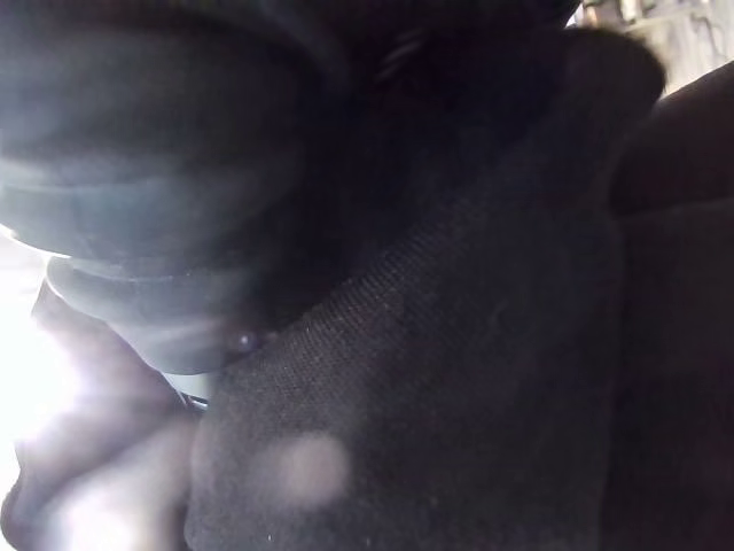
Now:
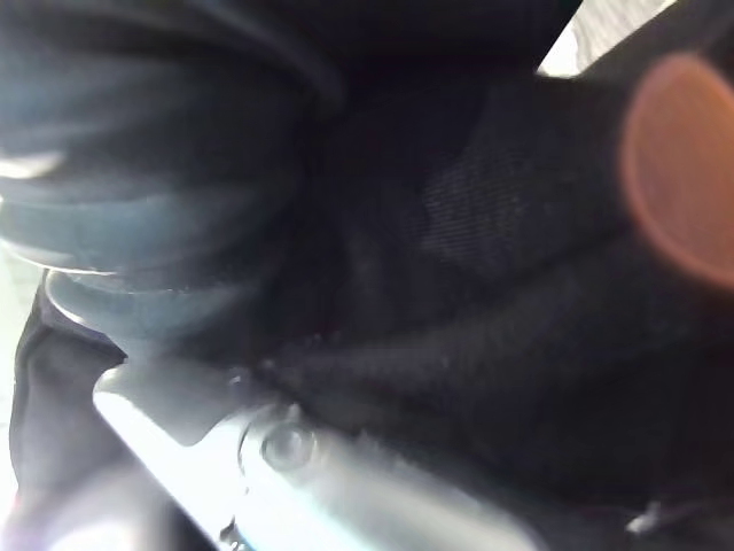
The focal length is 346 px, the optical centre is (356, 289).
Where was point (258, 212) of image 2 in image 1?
on the gripper
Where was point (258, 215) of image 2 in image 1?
on the gripper
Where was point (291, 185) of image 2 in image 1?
on the gripper
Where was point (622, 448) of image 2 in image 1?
on the gripper
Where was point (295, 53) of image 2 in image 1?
on the gripper
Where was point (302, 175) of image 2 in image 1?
on the gripper
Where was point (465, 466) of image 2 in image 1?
on the gripper
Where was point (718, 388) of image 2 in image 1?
on the gripper
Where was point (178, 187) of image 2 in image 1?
on the gripper
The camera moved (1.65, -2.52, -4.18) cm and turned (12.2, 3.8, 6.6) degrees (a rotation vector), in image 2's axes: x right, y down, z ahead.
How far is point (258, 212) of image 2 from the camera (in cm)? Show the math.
In image 1: it moves with the camera, so can't triangulate
Depth: about 6.6 cm
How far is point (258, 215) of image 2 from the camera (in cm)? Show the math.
In image 1: it moves with the camera, so can't triangulate
Depth: about 6.6 cm
